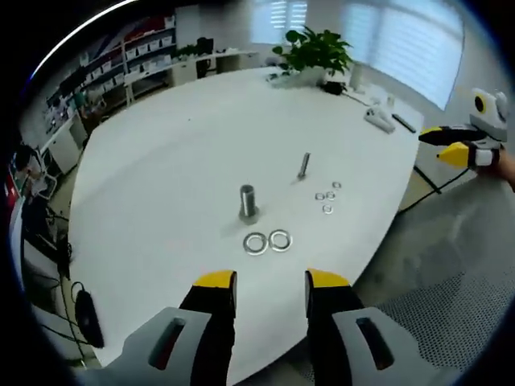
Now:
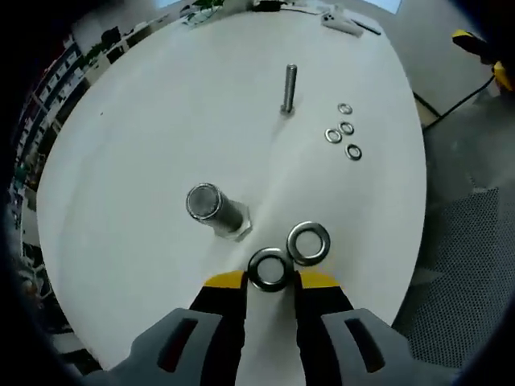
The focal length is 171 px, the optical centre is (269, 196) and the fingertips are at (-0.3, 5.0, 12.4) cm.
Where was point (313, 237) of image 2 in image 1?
[284, 238]
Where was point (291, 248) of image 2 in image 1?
[271, 238]
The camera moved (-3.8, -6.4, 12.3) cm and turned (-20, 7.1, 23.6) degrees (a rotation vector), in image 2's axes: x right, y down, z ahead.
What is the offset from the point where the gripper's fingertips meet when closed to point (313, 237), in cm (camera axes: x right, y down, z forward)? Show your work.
In image 1: (284, 238)
Lens distortion: small
Without the rotation = (284, 238) rotated by (20, -7.1, -23.6) degrees = (266, 174)
Parallax in y = 174 - 237 = -63 px
Pixels from centre = 174 - 196 = -22 px
Depth = (focal length * move down - pixels from centre * move ahead) / parallax = (171 * (-6.4) - (-22) * 12.3) / (-63) = (-1094.4 - (-270.6)) / (-63) = -823.8 / (-63) = 13.1 cm
Right of the camera: about 3.5 cm
Down from the camera: about 3.3 cm
Offset = (right, down, depth) - fingertips = (3.5, 3.3, 13.1) - (-0.3, 5.0, 12.4) = (3.8, -1.7, 0.7) cm
Between the fingers? maybe
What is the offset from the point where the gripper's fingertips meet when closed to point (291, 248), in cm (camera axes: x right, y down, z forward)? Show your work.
In image 1: (271, 238)
Lens distortion: small
Without the rotation = (271, 238) rotated by (20, -7.1, -23.6) degrees = (255, 179)
Parallax in y = 179 - 248 = -69 px
Pixels from centre = 179 - 196 = -17 px
Depth = (focal length * move down - pixels from centre * move ahead) / parallax = (171 * (-6.4) - (-17) * 12.3) / (-69) = (-1094.4 - (-209.1)) / (-69) = -885.3 / (-69) = 12.8 cm
Right of the camera: about 1.8 cm
Down from the camera: about 4.0 cm
Offset = (right, down, depth) - fingertips = (1.8, 4.0, 12.8) - (-0.3, 5.0, 12.4) = (2.1, -1.0, 0.4) cm
Between the fingers? maybe
